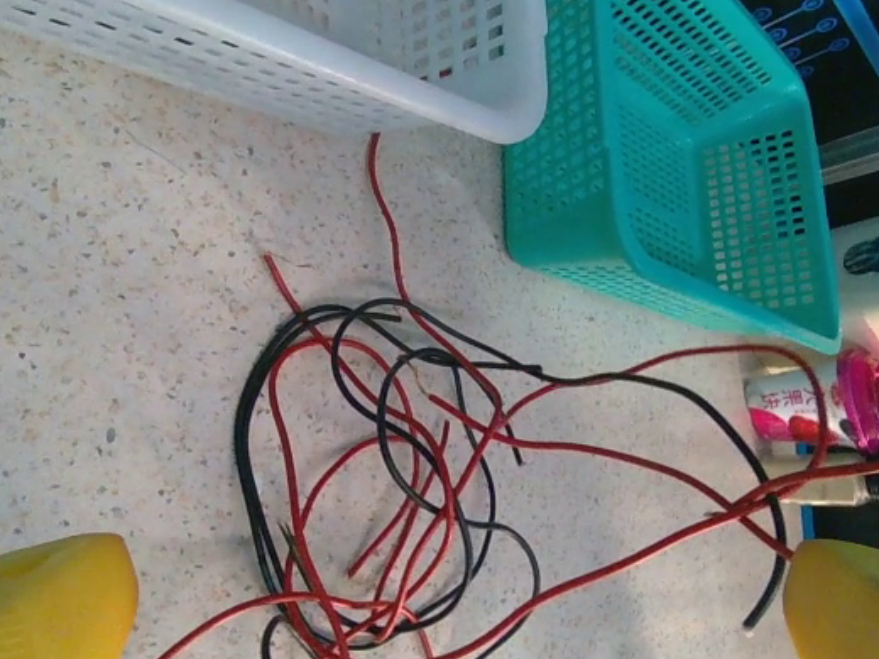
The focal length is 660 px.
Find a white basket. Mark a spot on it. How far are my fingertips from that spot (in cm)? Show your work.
Where the fingertips would meet: at (456, 573), depth ≈ 9.3 cm
White basket: at (337, 63), depth ≈ 21.1 cm
Forward = object depth - fingertip depth = 21.1 - 9.3 = 11.8 cm
Right of the fingertips ≈ -3.7 cm
Down from the fingertips ≈ -12.1 cm
Total distance = √(forward² + right² + down²) = √(11.8² + (-3.7)² + (-12.1)²) = 17.3 cm
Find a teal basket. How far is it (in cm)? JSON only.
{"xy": [663, 190], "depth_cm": 58.8}
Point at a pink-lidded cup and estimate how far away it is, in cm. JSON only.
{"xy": [859, 382], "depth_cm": 57.0}
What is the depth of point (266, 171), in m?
0.309
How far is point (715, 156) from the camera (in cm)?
63.1
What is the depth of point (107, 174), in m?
0.259
